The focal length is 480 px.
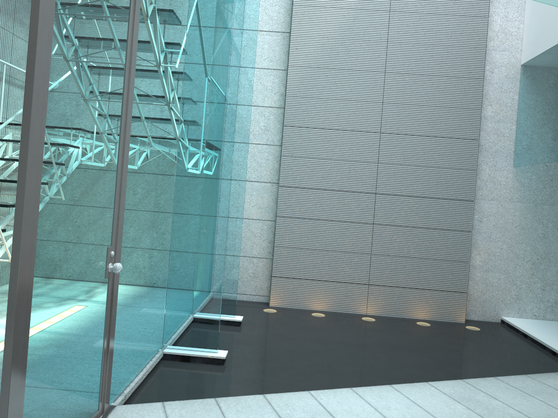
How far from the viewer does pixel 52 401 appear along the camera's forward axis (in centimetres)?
177

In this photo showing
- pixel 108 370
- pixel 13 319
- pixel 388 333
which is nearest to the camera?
pixel 13 319

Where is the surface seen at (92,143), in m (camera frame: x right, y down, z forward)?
(-0.75, -0.19, 1.94)

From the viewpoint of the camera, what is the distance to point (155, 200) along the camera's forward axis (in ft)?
9.37

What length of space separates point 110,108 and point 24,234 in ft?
2.60

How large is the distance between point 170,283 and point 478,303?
339 cm

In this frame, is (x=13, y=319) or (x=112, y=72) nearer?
(x=13, y=319)

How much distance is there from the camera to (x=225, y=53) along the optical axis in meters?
3.26

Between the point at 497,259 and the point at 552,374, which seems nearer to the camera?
the point at 552,374

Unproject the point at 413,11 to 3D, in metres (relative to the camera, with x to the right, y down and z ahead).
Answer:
(1.37, -1.84, 4.91)

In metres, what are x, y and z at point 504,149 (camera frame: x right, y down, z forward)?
(2.36, -0.45, 5.06)

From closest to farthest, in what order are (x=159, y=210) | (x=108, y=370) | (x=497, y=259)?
(x=108, y=370) < (x=159, y=210) < (x=497, y=259)

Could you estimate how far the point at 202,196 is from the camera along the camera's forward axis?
3265 millimetres

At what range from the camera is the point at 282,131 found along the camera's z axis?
498 cm

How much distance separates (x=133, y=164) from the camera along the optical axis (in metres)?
2.43

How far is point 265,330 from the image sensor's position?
13.4ft

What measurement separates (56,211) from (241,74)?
2774 millimetres

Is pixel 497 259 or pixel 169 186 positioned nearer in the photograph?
pixel 169 186

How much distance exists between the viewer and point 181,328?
3.27 meters

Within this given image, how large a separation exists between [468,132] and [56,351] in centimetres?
432

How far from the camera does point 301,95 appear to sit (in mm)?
4962

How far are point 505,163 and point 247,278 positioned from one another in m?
2.98

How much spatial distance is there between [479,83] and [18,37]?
4.57 meters
